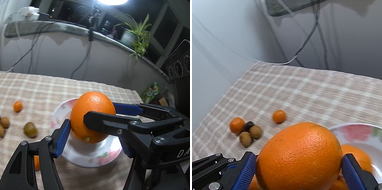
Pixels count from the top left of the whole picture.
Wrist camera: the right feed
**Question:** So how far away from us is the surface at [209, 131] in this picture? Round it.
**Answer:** The depth is 39 centimetres.

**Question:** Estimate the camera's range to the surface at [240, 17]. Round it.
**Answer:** The surface at [240, 17] sits about 49 centimetres away.

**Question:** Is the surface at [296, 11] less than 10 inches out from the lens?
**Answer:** no

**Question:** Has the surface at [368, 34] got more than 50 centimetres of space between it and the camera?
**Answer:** no

